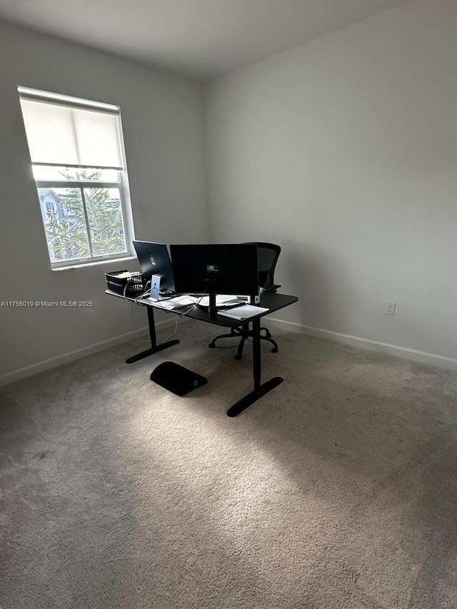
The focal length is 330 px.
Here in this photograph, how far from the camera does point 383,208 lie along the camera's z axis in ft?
9.39

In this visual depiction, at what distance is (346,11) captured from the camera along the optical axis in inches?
97.7

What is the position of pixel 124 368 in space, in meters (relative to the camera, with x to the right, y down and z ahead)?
(-0.95, 0.59, 3.02)

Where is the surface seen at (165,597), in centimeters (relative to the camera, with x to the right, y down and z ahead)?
(-24, 110, 124)

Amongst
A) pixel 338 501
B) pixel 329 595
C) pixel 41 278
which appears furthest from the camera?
pixel 41 278

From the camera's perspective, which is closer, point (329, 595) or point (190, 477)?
point (329, 595)

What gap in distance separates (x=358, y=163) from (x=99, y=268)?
2603mm

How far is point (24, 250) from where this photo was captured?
277 centimetres

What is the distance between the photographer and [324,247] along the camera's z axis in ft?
10.9

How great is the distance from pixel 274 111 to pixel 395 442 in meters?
3.14

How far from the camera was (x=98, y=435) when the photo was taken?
7.03ft

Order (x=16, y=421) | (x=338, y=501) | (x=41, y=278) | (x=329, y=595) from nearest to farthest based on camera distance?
(x=329, y=595), (x=338, y=501), (x=16, y=421), (x=41, y=278)

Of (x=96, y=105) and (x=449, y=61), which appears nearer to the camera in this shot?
(x=449, y=61)

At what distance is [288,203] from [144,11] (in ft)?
6.42

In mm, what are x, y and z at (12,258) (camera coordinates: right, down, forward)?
(-1778, -382, 2717)

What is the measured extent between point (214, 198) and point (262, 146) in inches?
35.2

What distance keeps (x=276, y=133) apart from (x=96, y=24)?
5.80 ft

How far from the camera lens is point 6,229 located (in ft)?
8.70

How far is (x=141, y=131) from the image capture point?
11.1ft

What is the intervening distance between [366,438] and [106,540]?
150 cm

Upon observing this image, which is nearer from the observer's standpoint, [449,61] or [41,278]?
[449,61]

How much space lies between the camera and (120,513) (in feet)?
5.17

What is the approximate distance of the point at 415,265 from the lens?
2.79m
